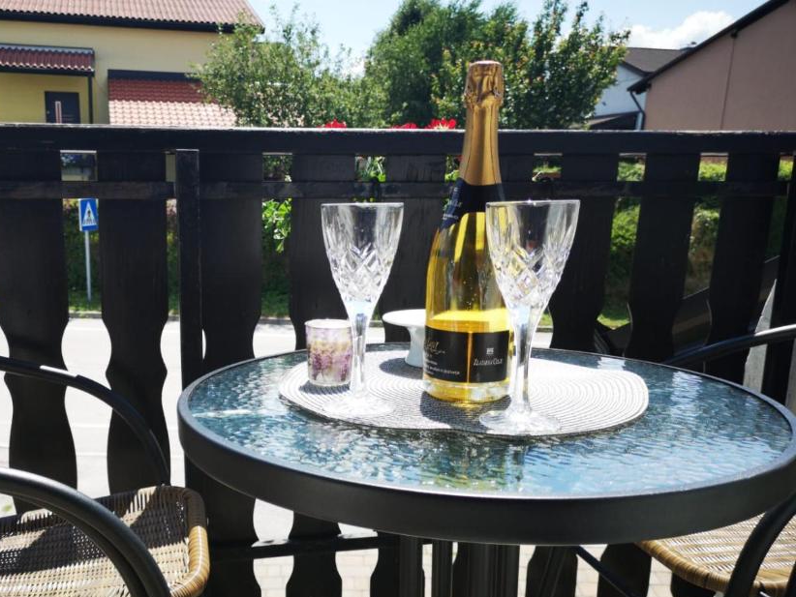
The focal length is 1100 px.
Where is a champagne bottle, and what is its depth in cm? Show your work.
Position in the image: (469, 263)
Edges: (460, 401), (480, 62)
Apparent size = √((480 - 460)² + (401 - 62)²) = 340 px
Physical size ≈ 36.1 cm
Depth = focal length × physical size / apparent size = 1100 × 36.1 / 340 = 116.8 cm
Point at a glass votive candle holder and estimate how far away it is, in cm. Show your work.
Position in the image: (329, 352)
Edges: (328, 320), (329, 386)
Apparent size = √((329 - 328)² + (386 - 320)²) = 66 px
Physical size ≈ 7.1 cm
Depth = focal length × physical size / apparent size = 1100 × 7.1 / 66 = 118.3 cm
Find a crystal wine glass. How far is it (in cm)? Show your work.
Position in the image: (528, 291)
Edges: (517, 434), (534, 202)
Apparent size = √((534 - 517)² + (434 - 202)²) = 233 px
Physical size ≈ 21.0 cm
Depth = focal length × physical size / apparent size = 1100 × 21.0 / 233 = 99.1 cm
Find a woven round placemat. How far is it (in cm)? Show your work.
Position in the image: (425, 411)
Edges: (280, 394), (645, 400)
Apparent size = √((645 - 280)² + (400 - 394)²) = 365 px
Physical size ≈ 37.8 cm
Depth = focal length × physical size / apparent size = 1100 × 37.8 / 365 = 113.9 cm
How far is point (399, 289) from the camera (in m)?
1.615
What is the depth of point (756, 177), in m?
1.619
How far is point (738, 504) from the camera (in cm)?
89.8
